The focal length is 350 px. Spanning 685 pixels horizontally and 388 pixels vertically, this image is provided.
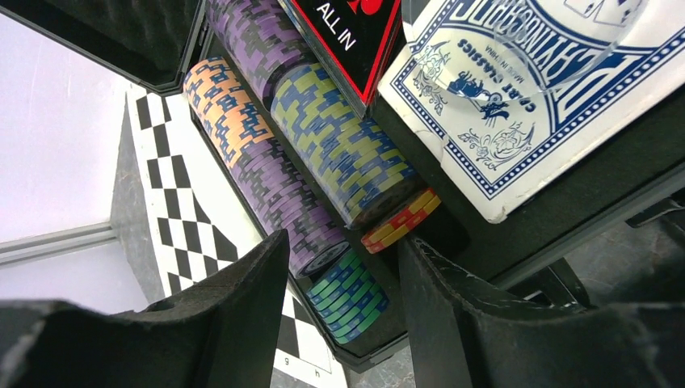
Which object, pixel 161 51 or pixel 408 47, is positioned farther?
pixel 161 51

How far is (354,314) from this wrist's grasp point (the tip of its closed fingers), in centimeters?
3.5

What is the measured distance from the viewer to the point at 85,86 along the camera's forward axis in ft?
1.409

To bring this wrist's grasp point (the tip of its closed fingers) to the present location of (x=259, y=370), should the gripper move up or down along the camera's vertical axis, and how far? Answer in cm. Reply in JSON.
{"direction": "down", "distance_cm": 3.1}

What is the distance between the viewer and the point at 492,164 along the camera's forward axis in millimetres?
109

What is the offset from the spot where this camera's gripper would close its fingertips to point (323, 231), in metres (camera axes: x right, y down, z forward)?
(-0.010, -0.001, 0.017)

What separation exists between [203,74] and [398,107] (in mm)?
132

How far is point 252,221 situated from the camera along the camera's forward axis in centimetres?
23.2

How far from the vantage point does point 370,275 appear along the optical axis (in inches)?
6.31

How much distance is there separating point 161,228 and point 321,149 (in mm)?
383

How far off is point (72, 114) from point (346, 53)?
475 millimetres

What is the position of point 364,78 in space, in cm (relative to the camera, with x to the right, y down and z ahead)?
(0.6, -4.4, 13.3)

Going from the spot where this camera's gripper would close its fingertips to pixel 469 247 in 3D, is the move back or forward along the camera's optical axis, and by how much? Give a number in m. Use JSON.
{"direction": "back", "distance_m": 0.023}

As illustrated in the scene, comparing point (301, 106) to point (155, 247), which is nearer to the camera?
point (301, 106)

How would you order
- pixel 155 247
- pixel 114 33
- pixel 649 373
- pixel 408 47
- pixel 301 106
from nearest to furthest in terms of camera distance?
pixel 649 373 → pixel 408 47 → pixel 301 106 → pixel 114 33 → pixel 155 247

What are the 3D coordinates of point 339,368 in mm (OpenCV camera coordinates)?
(-6, 131, 265)

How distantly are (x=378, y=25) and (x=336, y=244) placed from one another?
9.5 centimetres

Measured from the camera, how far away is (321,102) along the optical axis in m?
0.142

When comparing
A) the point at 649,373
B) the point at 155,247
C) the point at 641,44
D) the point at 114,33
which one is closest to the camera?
the point at 649,373

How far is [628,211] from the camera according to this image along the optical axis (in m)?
0.094

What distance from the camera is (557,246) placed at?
107 millimetres

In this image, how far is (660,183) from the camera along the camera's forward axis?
8.9 centimetres

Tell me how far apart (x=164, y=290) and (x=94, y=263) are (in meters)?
0.221

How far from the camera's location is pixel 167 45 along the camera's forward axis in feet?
0.788

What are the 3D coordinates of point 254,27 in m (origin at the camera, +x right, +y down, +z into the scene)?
(-0.044, -0.078, 0.161)

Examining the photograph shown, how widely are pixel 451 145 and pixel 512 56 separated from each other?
3.1 cm

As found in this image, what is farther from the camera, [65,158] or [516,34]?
[65,158]
